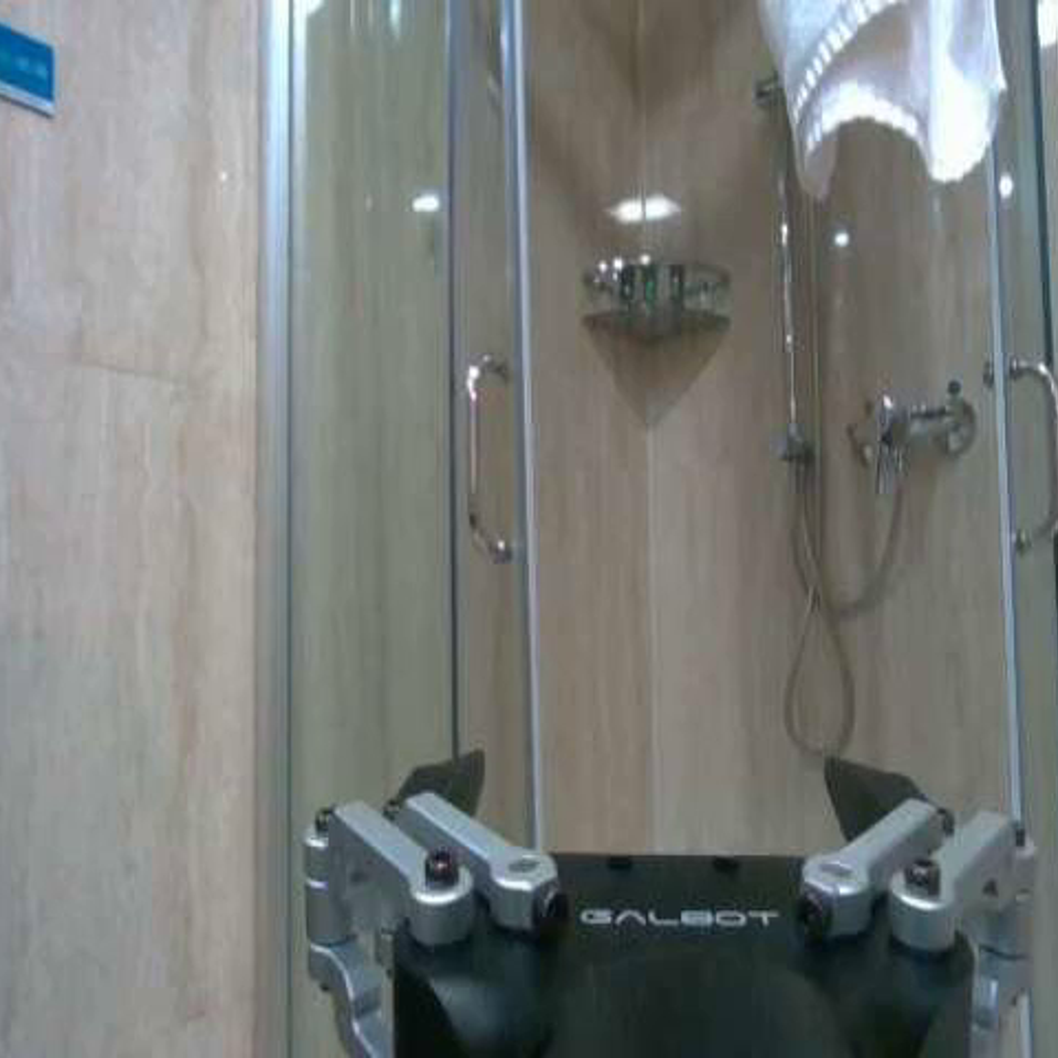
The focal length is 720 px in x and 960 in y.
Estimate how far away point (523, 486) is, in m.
0.721
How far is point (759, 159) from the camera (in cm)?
141.9
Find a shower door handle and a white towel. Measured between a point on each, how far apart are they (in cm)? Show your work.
Shower door handle: pixel (501, 552), depth ≈ 71.7 cm
White towel: pixel (911, 67), depth ≈ 54.8 cm
Gap in the image plane ≈ 44.3 cm
Depth gap = 71.7 − 54.8 = 16.9 cm
Total distance = √(gap in the image plane² + depth gap²) = √(44.3² + 16.9²) = 47.4 cm
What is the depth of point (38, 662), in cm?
77.0
